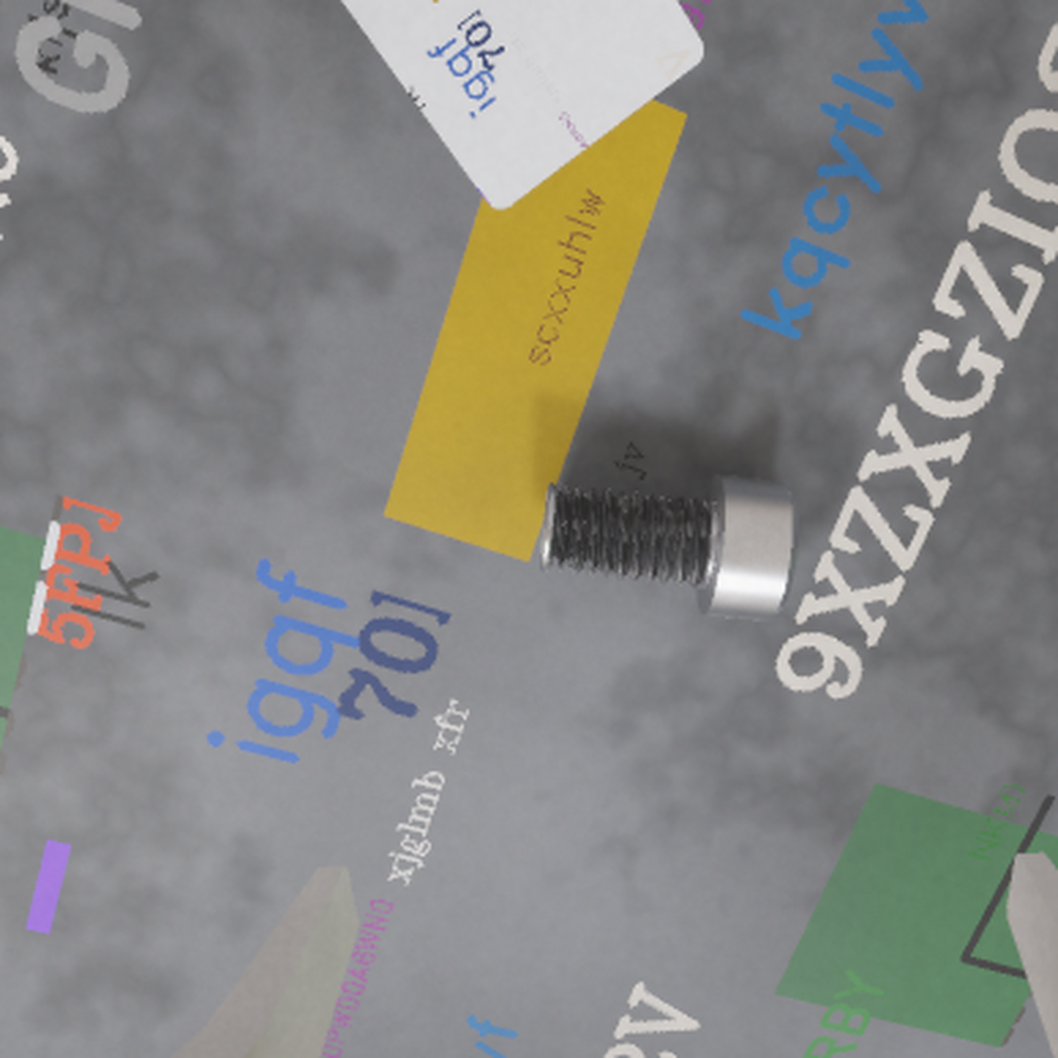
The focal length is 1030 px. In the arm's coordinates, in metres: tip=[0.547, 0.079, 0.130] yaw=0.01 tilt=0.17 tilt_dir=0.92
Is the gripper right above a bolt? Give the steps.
Bolt: pixel (685, 541)
Where the gripper would land: (625, 589)
Gap right in the picture ≈ 0.012 m
Gap up in the picture ≈ 0.018 m
Picture right, in the arm's axes = (cos(yaw), sin(yaw)) = (cos(0.01), sin(0.01)) = (1.000, 0.010)
Picture up, in the arm's axes = (-sin(yaw), cos(yaw)) = (-0.010, 1.000)
Move = gap right × picture right + gap up × picture up = 0.012 × (1.000, 0.010) + 0.018 × (-0.010, 1.000) = (0.012, 0.018) m
New position = tip + move = (0.547, 0.079) + (0.012, 0.018) = (0.559, 0.097) m
Length of the move = √(0.012² + 0.018²) = 0.022 m
Lined up (within 0.02 m)? 0.022 ≥ 0.02, so no
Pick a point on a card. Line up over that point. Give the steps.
Card: pixel (508, 25)
Where the gripper would land: (625, 589)
Gap right in the picture ≈ -0.018 m
Gap up in the picture ≈ 0.119 m
Picture right, in the arm's axes = (cos(yaw), sin(yaw)) = (cos(0.01), sin(0.01)) = (1.000, 0.010)
Picture up, in the arm's axes = (-sin(yaw), cos(yaw)) = (-0.010, 1.000)
Move = gap right × picture right + gap up × picture up = -0.018 × (1.000, 0.010) + 0.119 × (-0.010, 1.000) = (-0.019, 0.119) m
New position = tip + move = (0.547, 0.079) + (-0.019, 0.119) = (0.528, 0.198) m
Length of the move = √((-0.019)² + 0.119²) = 0.121 m
Lined up to begin with (within 0.02 m)? 0.121 ≥ 0.02, so no
